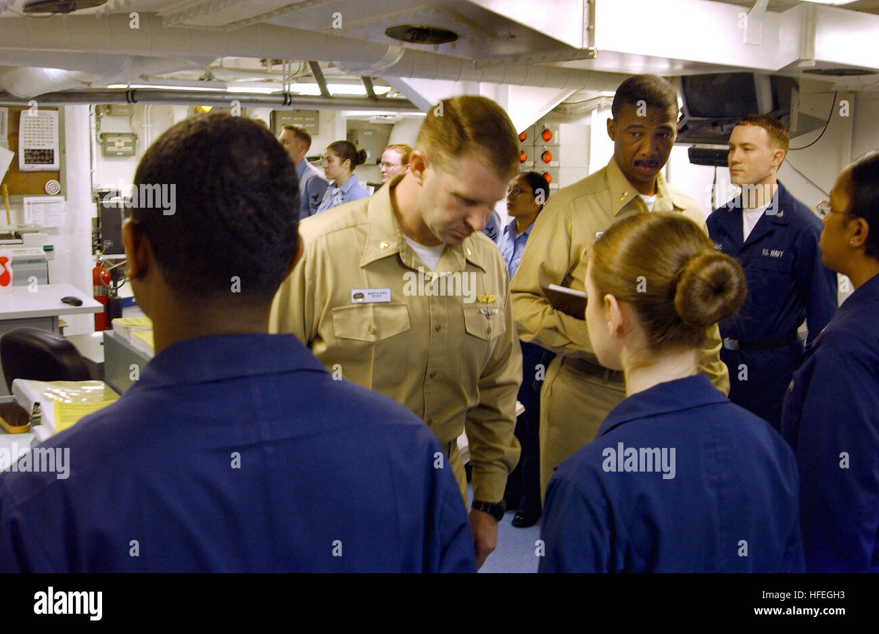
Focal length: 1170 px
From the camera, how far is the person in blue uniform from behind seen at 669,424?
215 centimetres
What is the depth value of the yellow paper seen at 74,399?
331 centimetres
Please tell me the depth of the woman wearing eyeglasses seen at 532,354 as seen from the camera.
470 centimetres
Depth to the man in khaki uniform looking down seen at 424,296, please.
271 centimetres
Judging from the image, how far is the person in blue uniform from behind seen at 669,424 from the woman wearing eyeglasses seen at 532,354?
255 centimetres
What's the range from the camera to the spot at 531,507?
458 centimetres
